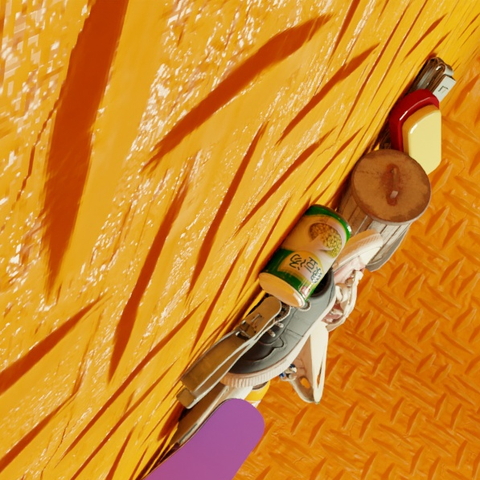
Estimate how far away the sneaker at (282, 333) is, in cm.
100.2
